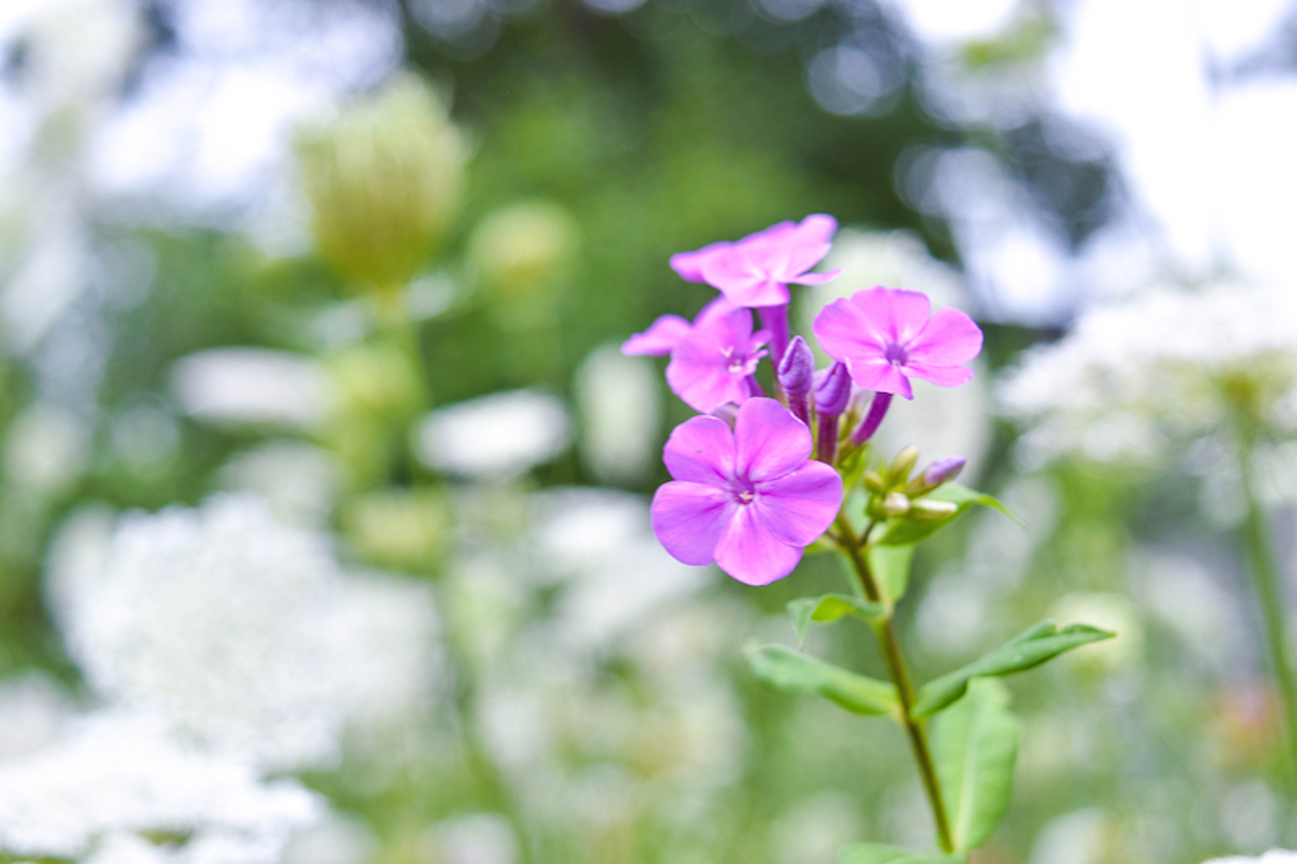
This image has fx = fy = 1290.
<question>Along the viewing direction, how far away is the purple flower cluster located at x=764, y=438?</question>
<answer>It's about 144 mm away.</answer>
<question>Tell me how far into the scene the surface at x=728, y=433 sits, measured from the camera.</question>
<answer>Depth: 144 mm.</answer>
<question>I want to know how far the green stem located at x=900, y=681 is from the camera.</question>
<answer>Approximately 151 mm.</answer>
<question>Straight-line distance, the blurred white flower located at x=242, y=633 to the green stem located at x=900, y=681?</question>
<answer>Around 146 mm, point to point.</answer>
<question>In terms of distance to the camera, which is greater: the blurred white flower located at x=242, y=633 or the surface at x=941, y=438?</question>
<answer>My answer is the surface at x=941, y=438.</answer>
